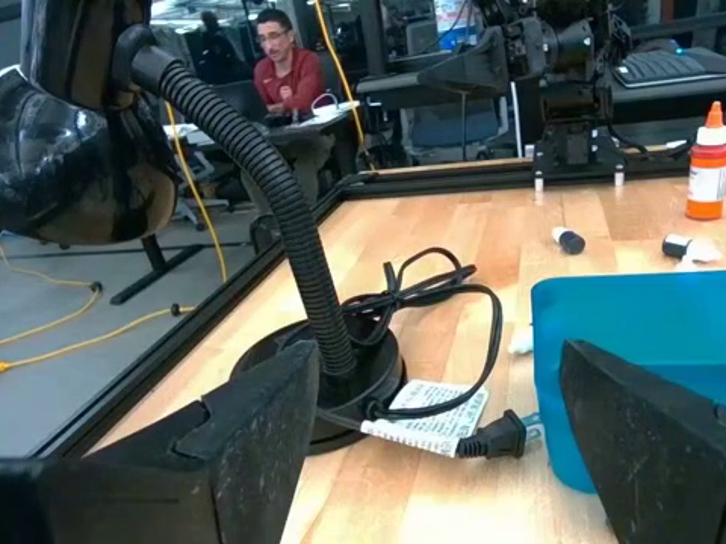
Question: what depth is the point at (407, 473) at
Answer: About 11.2 inches.

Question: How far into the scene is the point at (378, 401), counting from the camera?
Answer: About 12.5 inches.

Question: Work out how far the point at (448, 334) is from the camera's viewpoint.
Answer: About 16.0 inches.

